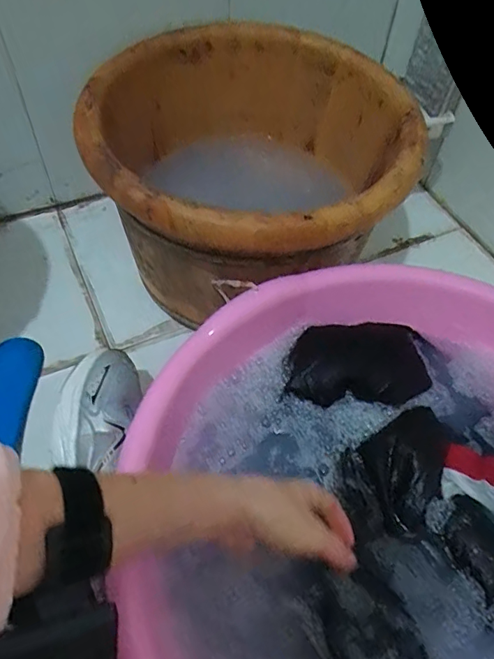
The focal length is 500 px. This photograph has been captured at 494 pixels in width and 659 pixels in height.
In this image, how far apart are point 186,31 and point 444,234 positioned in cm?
49.8

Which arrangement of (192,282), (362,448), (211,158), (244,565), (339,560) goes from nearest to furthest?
1. (339,560)
2. (244,565)
3. (362,448)
4. (192,282)
5. (211,158)

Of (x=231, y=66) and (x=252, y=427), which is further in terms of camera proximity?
(x=231, y=66)

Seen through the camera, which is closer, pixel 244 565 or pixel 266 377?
pixel 244 565

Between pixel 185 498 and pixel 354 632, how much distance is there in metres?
0.195

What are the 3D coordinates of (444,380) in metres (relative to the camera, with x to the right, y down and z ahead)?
(0.205, 0.052, 0.521)

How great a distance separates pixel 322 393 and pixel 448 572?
0.180 meters

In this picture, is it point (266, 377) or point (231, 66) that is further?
point (231, 66)

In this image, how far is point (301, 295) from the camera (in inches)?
19.33

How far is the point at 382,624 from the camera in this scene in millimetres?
385

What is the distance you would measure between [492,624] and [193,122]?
74.6 centimetres

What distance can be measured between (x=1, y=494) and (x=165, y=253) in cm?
34.5

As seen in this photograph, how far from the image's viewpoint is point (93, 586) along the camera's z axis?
0.913 feet

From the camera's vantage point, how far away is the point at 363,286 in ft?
1.670

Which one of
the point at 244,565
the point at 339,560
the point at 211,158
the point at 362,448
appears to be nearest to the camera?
the point at 339,560

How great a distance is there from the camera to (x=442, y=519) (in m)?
0.428

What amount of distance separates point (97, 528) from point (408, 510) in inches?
11.01

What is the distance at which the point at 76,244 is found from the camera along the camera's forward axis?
807mm

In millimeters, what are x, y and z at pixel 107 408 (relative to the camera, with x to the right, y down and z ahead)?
(-135, 76, 486)

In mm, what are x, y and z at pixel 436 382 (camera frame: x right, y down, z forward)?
(194, 55, 515)

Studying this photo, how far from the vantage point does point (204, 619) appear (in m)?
0.370

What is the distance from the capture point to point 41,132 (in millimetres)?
836

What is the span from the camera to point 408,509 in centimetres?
43.1
